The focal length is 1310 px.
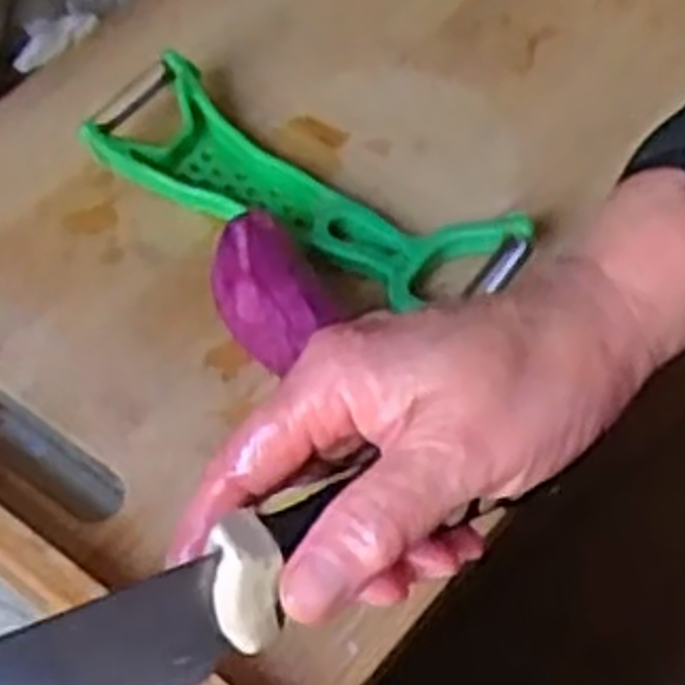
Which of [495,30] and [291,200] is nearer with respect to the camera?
[291,200]

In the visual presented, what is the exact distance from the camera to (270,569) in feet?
0.998

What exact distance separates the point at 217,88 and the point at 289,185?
0.068 metres

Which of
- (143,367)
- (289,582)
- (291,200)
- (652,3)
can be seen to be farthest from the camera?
(652,3)

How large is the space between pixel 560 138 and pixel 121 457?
0.770ft

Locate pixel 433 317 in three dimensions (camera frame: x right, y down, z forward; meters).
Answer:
(0.022, -0.006, 0.319)

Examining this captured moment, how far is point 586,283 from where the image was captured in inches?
12.81

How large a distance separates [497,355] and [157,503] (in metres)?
0.181

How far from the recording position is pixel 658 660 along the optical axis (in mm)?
1284

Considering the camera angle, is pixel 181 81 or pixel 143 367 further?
pixel 181 81

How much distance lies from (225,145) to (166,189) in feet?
0.111

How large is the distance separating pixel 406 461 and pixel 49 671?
94 millimetres

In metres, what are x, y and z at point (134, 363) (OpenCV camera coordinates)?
(-0.079, 0.008, 0.499)

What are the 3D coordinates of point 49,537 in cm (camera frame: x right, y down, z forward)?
(-9.7, 6.5, 43.6)

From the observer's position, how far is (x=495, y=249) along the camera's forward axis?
0.507m

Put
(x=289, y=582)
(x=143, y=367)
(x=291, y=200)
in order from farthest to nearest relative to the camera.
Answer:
(x=291, y=200) > (x=143, y=367) > (x=289, y=582)

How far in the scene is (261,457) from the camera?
322mm

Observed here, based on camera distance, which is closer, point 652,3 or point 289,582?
point 289,582

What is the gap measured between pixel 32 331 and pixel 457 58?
235mm

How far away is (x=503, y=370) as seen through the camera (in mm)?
311

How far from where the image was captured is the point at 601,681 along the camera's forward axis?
1277 millimetres

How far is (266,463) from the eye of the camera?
0.322 metres

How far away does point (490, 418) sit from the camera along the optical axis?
309mm
